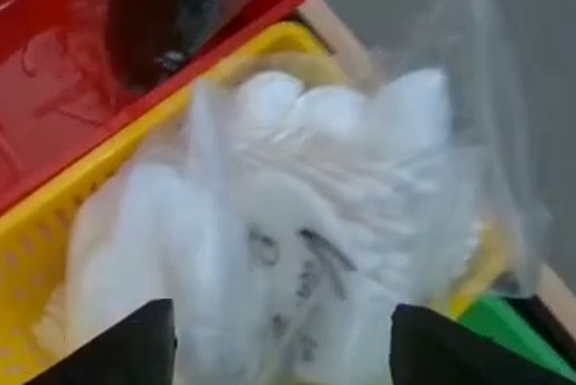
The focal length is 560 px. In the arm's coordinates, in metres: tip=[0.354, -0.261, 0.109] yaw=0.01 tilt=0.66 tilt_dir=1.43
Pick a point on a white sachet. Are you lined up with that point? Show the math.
White sachet: pixel (280, 232)
Spot straight below the gripper: (254, 339)
Gap right in the image ≈ 0.006 m
Gap up in the image ≈ 0.028 m
Image right, in the arm's axes = (cos(yaw), sin(yaw)) = (cos(0.01), sin(0.01)) = (1.000, 0.010)
Image up, in the arm's axes = (-sin(yaw), cos(yaw)) = (-0.010, 1.000)
Move = gap right × image right + gap up × image up = 0.006 × (1.000, 0.010) + 0.028 × (-0.010, 1.000) = (0.006, 0.028) m
Goal = tip + move = (0.354, -0.261) + (0.006, 0.028) = (0.360, -0.233) m
Length of the move = √(0.006² + 0.028²) = 0.029 m
Lined up (within 0.02 m)? 0.029 ≥ 0.02, so no
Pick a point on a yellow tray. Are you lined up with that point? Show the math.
Yellow tray: pixel (6, 301)
Spot straight below the gripper: (254, 339)
Gap right in the image ≈ -0.076 m
Gap up in the image ≈ 0.016 m
Image right, in the arm's axes = (cos(yaw), sin(yaw)) = (cos(0.01), sin(0.01)) = (1.000, 0.010)
Image up, in the arm's axes = (-sin(yaw), cos(yaw)) = (-0.010, 1.000)
Move = gap right × image right + gap up × image up = -0.076 × (1.000, 0.010) + 0.016 × (-0.010, 1.000) = (-0.076, 0.015) m
Goal = tip + move = (0.354, -0.261) + (-0.076, 0.015) = (0.278, -0.246) m
Length of the move = √((-0.076)² + 0.015²) = 0.077 m
Lined up (within 0.02 m)? 0.077 ≥ 0.02, so no
